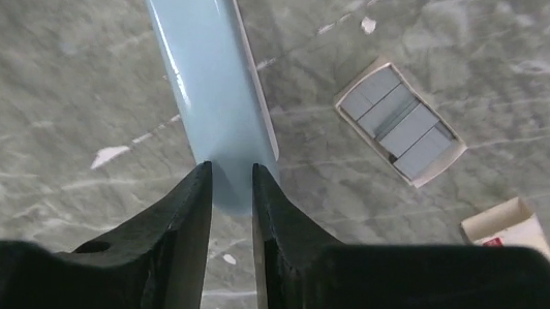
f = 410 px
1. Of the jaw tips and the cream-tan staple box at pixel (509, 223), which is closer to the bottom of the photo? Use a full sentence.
The cream-tan staple box at pixel (509, 223) is closer to the bottom edge than the jaw tips.
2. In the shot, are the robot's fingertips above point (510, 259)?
Yes.
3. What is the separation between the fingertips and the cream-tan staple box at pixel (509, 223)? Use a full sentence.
Right now, the cream-tan staple box at pixel (509, 223) is 5.6 inches from the gripper tips.
